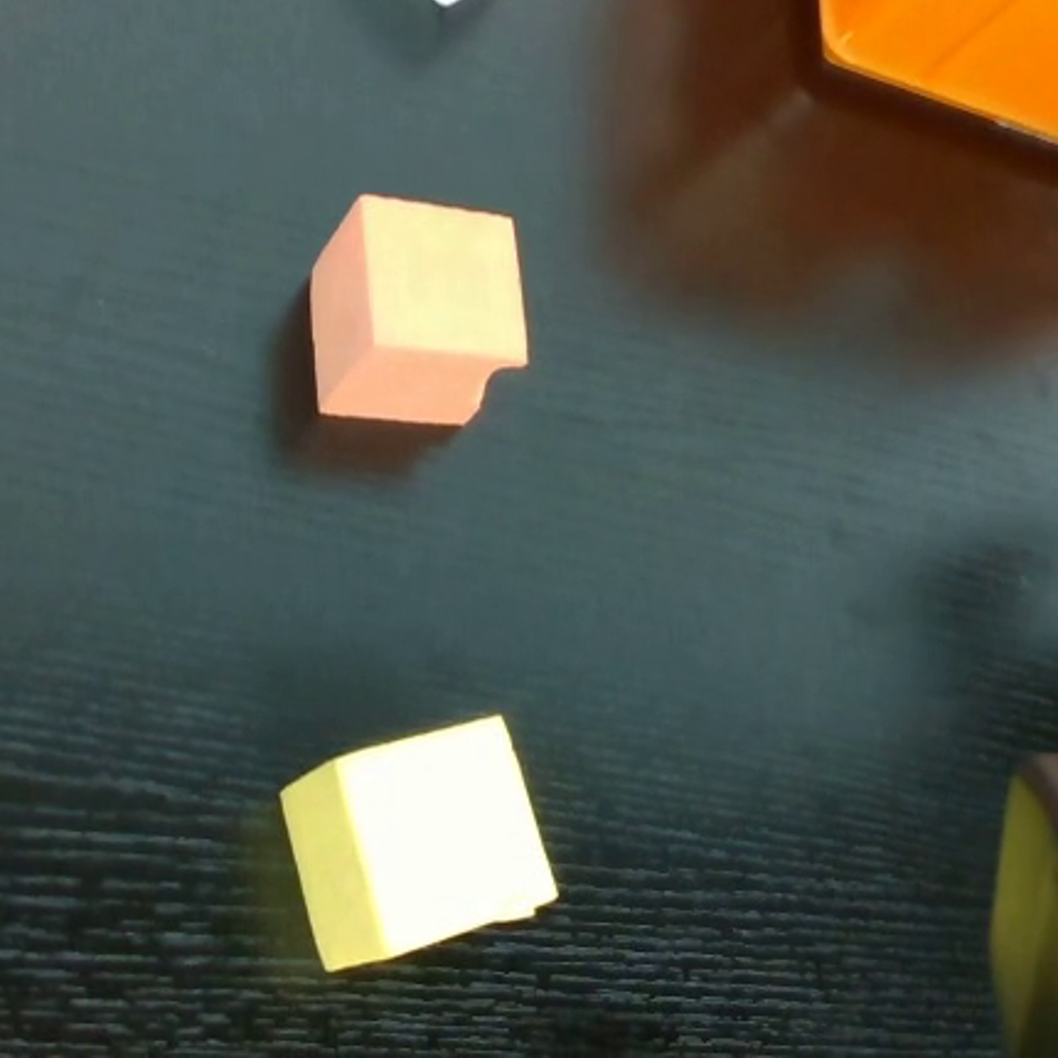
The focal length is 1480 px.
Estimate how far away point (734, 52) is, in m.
0.458
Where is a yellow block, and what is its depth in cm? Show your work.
Location: (417, 840)
Endpoints: (299, 877), (533, 807)
Apparent size = sqrt((533 - 299)**2 + (877 - 807)**2) = 244 px
Actual size ~ 4.9 cm
Distance from the camera = focal length * actual size / apparent size = 1480 * 4.9 / 244 = 29.7 cm
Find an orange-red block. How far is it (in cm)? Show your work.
Location: (417, 308)
Endpoints: (419, 202), (419, 424)
Apparent size = 424 - 202 = 222 px
Actual size ~ 5.3 cm
Distance from the camera = focal length * actual size / apparent size = 1480 * 5.3 / 222 = 35.3 cm
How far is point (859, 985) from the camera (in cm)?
35.3
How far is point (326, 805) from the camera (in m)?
0.287
